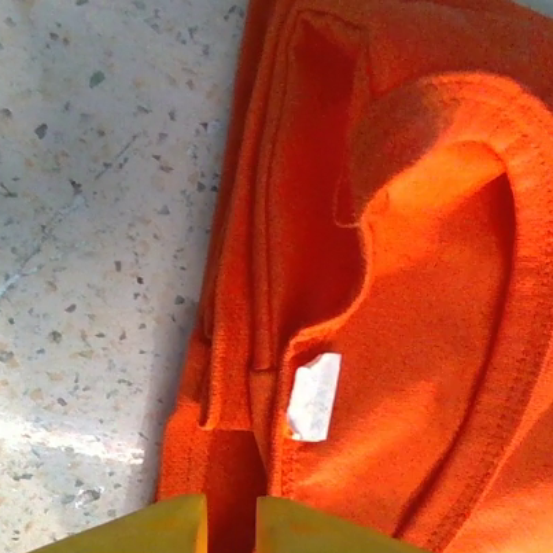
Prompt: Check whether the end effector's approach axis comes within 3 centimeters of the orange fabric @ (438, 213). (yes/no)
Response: No

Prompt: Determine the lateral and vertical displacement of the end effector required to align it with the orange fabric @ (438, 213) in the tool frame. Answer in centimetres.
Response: 5.7 right; 3.4 up

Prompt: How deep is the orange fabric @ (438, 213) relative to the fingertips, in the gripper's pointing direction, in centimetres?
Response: 8.1

